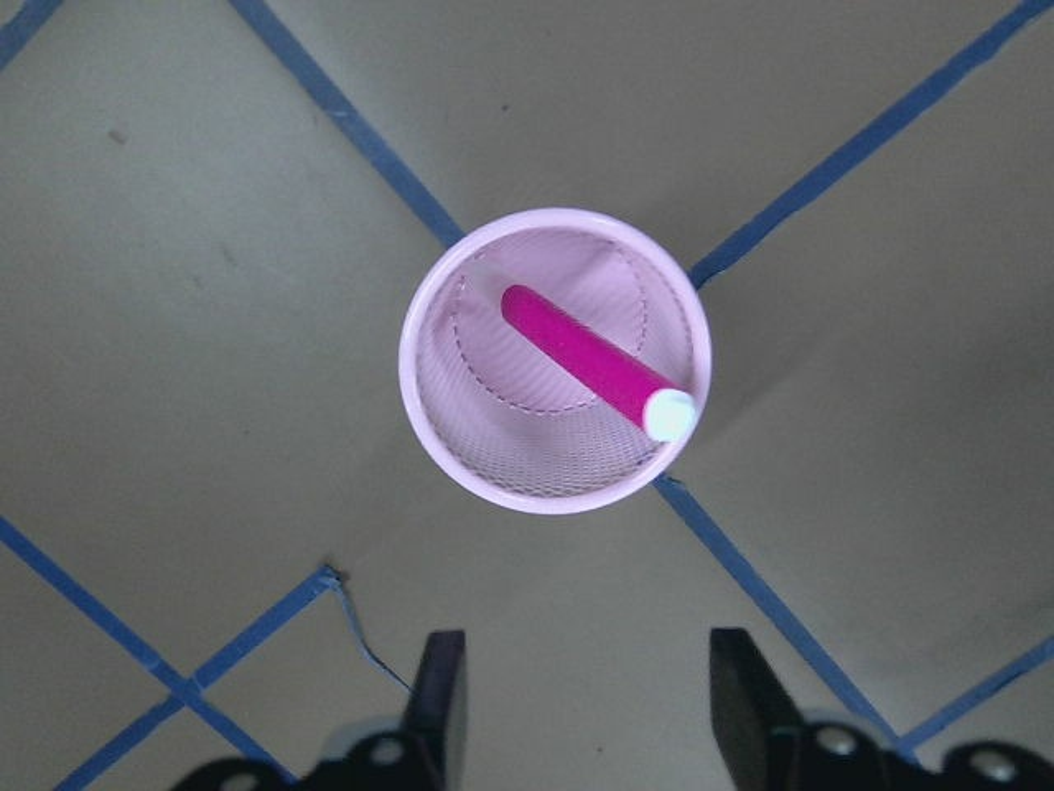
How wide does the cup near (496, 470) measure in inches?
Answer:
around 3.6 in
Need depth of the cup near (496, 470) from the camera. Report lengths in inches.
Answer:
around 9.7 in
